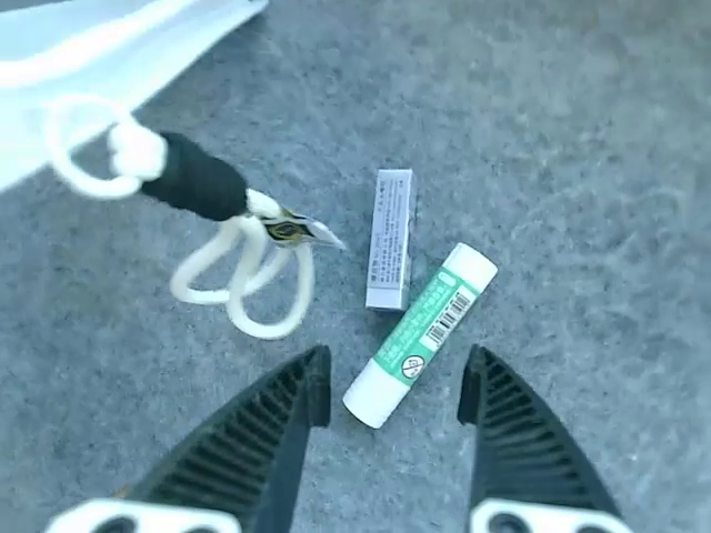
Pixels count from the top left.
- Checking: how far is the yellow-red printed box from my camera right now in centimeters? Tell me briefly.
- I don't see the yellow-red printed box anywhere in the frame.
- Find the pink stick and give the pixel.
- This image doesn't seem to have a pink stick in it.
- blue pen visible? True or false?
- False.
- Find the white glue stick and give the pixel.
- column 420, row 334
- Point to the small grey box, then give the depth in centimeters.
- column 390, row 238, 21.2 centimeters
